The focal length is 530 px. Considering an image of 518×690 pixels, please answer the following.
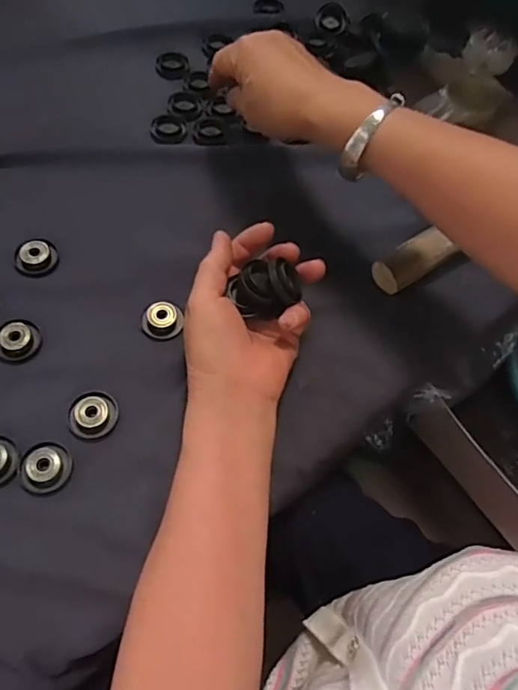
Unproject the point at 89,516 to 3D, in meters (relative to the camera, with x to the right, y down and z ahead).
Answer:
(-0.107, 0.109, 0.338)

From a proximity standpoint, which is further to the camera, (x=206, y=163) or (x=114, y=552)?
(x=206, y=163)

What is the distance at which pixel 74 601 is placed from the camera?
0.316 meters

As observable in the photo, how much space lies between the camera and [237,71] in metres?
0.389

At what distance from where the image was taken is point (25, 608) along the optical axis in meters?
0.307

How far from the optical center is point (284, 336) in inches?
14.57

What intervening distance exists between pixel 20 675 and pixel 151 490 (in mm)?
120

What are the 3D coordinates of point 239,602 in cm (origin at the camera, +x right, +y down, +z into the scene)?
(-1.1, 14.3, 29.6)

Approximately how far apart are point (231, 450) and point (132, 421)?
85 millimetres

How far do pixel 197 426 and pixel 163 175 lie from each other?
24.8 centimetres

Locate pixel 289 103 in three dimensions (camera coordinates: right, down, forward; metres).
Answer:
(0.021, -0.164, 0.364)

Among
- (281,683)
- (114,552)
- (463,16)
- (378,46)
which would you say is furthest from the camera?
(378,46)

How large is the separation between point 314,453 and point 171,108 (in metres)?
0.355

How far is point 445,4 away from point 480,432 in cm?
48.6

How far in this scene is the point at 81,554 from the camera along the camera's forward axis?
1.073 feet

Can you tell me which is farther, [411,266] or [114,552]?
[411,266]

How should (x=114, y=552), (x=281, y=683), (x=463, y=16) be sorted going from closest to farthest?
(x=114, y=552)
(x=281, y=683)
(x=463, y=16)

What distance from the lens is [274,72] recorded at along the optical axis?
368 mm

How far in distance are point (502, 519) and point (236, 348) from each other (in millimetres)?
569

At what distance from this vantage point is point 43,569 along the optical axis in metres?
0.319

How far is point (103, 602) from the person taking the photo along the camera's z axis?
12.56 inches

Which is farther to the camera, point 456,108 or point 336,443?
point 456,108

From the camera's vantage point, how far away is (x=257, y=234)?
36.9cm
